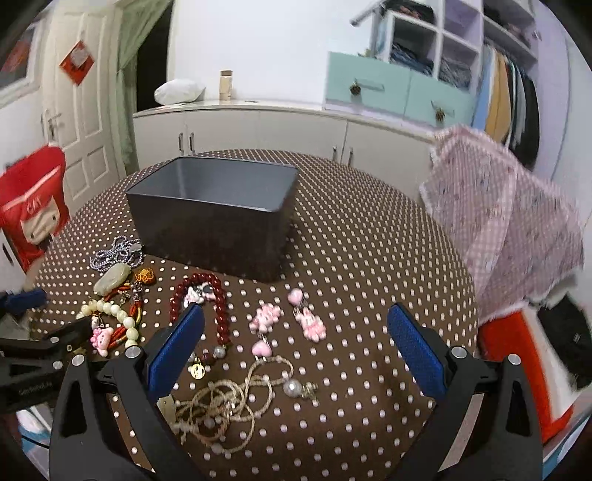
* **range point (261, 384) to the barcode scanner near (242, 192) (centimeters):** Not in frame.
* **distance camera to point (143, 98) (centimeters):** 159.5
